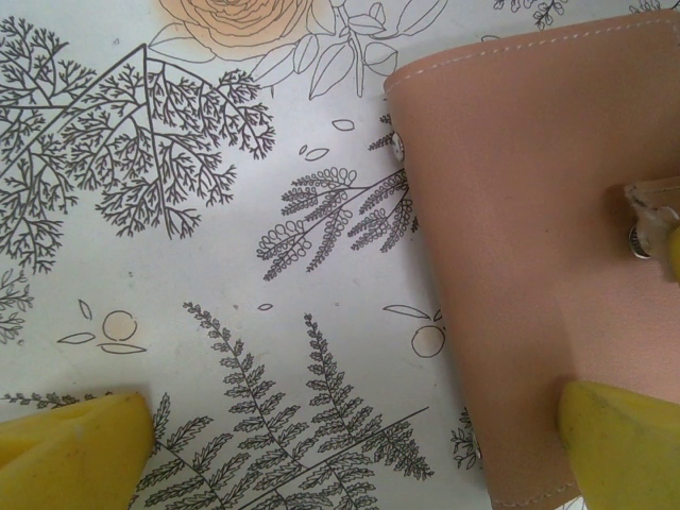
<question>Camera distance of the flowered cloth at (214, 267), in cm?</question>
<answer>9.8 cm.</answer>
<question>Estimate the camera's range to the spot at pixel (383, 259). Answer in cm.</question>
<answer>10.3 cm.</answer>
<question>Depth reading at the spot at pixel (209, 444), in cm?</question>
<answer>9.6 cm.</answer>
